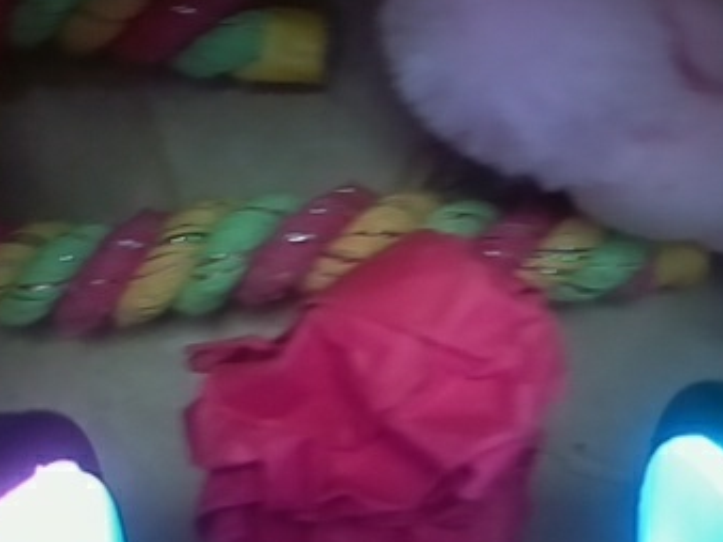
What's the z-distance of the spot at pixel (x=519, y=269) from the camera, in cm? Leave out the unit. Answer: 11.5
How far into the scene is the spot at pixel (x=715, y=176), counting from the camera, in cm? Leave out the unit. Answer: 9.2
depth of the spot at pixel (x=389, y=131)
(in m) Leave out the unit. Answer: 0.130
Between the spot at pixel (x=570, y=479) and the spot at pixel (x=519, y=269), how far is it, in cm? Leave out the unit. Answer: 4.6
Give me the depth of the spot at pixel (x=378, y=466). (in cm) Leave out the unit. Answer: 8.3
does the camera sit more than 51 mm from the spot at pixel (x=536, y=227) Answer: Yep.
